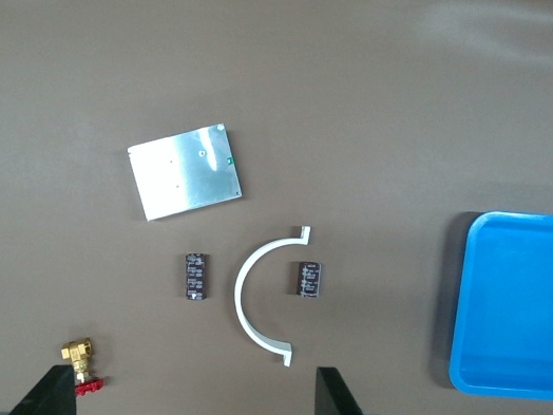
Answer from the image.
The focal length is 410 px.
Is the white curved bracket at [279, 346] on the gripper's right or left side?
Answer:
Right
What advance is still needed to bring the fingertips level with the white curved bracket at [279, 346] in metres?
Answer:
0.404m
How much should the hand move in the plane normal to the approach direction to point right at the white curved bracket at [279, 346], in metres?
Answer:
0.092m right, then 0.132m down
